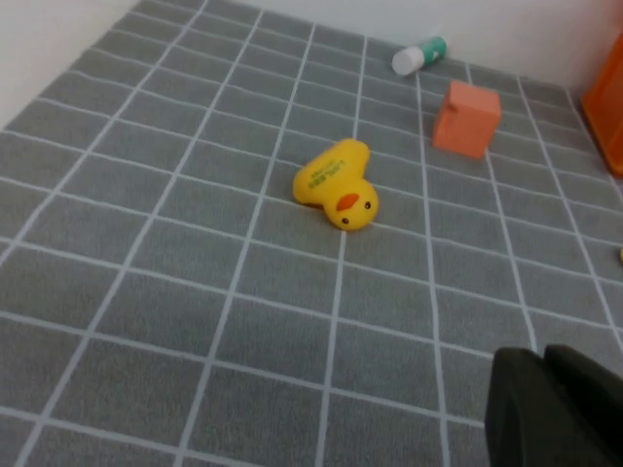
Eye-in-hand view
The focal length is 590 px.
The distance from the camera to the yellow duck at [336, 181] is 29.7 centimetres.
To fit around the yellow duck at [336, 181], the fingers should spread 4.0 centimetres.
